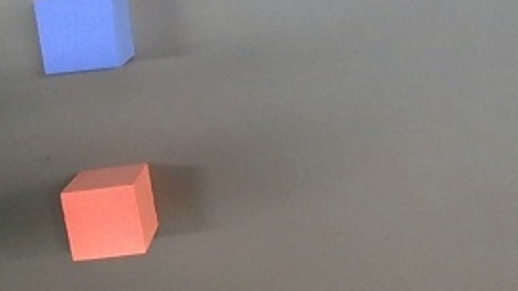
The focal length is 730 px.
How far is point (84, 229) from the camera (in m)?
0.599
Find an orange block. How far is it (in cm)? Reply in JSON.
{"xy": [110, 214], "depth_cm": 59.6}
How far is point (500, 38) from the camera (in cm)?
62.3
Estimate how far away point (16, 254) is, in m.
0.671
